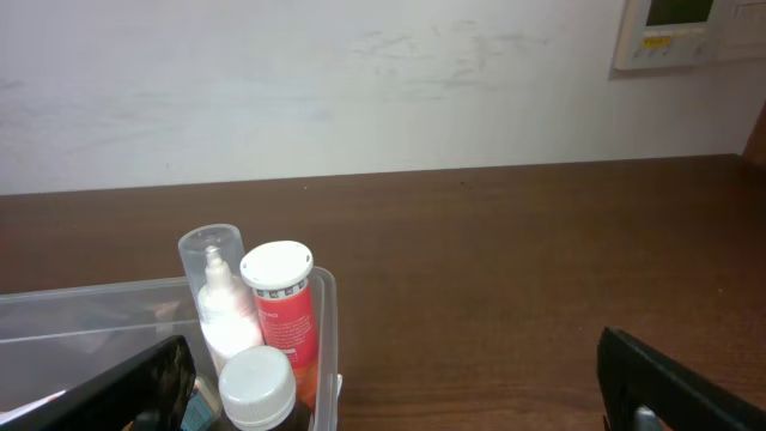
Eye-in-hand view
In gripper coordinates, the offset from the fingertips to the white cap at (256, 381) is 5.0 centimeters left, 5.7 centimeters down and 4.3 centimeters forward.
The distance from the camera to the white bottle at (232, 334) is 19.9 centimeters.
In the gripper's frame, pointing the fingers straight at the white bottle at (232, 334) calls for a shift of 7.6 centimeters left and 6.8 centimeters down.
